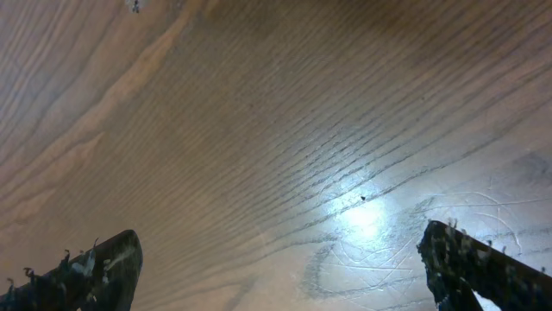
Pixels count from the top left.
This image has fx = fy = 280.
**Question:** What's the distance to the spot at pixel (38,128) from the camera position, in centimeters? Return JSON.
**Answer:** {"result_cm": 26.9}

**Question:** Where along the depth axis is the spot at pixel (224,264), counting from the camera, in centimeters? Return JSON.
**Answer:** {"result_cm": 25.2}

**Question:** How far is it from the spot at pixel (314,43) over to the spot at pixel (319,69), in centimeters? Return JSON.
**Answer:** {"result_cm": 1.6}

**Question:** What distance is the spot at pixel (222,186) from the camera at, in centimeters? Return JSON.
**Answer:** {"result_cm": 22.5}

